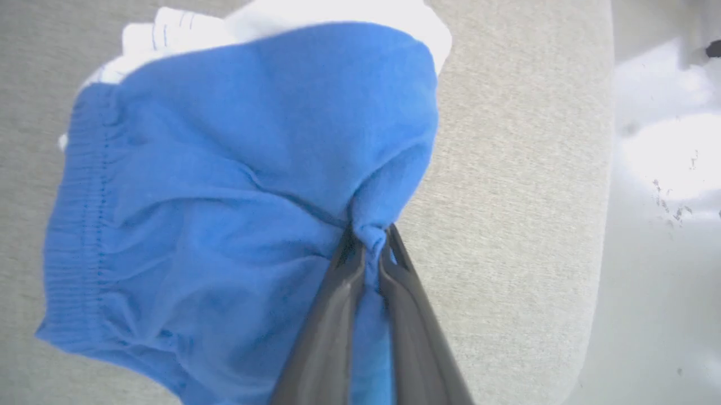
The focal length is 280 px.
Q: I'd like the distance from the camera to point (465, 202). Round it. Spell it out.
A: eighteen centimetres
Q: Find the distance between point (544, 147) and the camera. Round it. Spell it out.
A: twenty centimetres
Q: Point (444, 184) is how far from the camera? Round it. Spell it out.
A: eighteen centimetres
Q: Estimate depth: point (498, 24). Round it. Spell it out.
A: nineteen centimetres
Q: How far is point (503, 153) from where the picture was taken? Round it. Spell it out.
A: nineteen centimetres
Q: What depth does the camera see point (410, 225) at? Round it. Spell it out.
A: seventeen centimetres
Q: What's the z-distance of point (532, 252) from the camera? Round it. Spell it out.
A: twenty centimetres
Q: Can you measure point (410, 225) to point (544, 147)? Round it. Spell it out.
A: twelve centimetres
